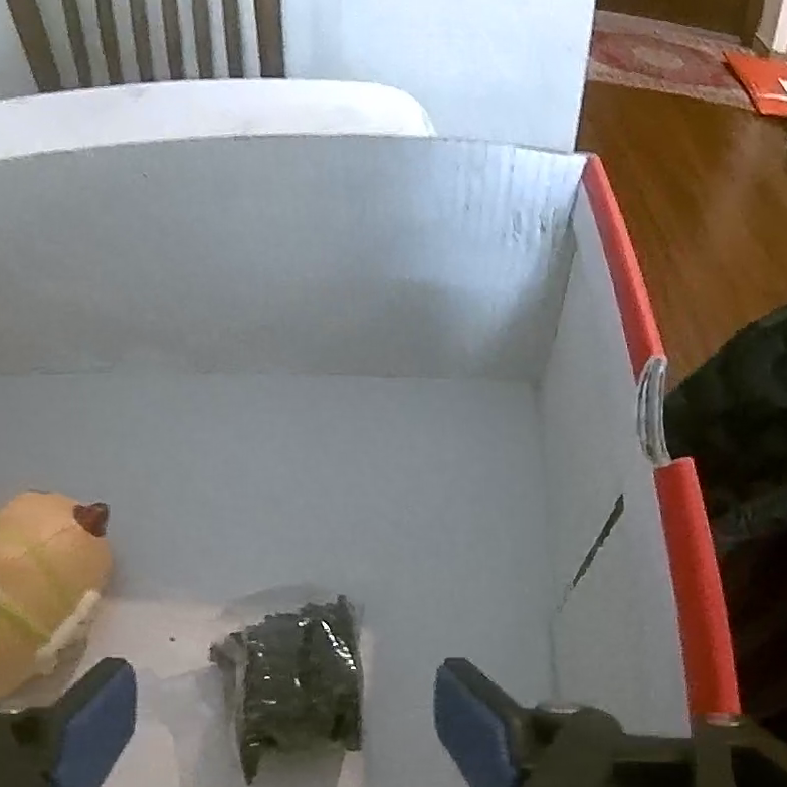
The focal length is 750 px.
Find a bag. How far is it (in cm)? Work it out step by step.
Location: (301, 683)
Edges: (229, 707), (361, 670)
Size in pixels = sqrt((361 - 229)^2 + (707 - 670)^2) = 137 px
True size ≈ 3.8 cm
Distance = focal length * true size / size in pixels = 750 * 3.8 / 137 = 20.8 cm
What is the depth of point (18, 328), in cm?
26.9
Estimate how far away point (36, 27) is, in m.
0.890
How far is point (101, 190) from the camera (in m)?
0.214
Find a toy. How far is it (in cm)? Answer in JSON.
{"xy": [34, 588], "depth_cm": 19.9}
